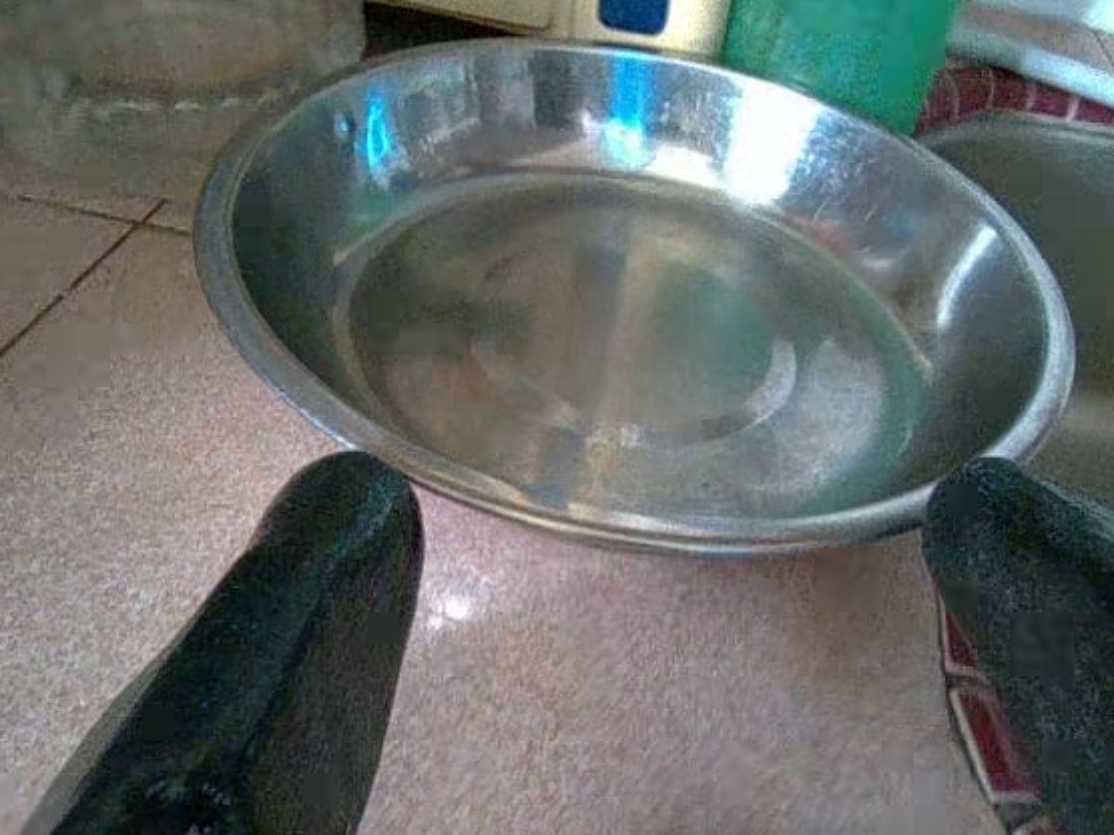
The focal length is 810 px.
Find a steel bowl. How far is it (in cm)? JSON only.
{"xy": [554, 370], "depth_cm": 17.4}
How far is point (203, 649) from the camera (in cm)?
6.3
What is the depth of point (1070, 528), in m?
0.079
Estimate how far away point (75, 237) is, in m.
0.182
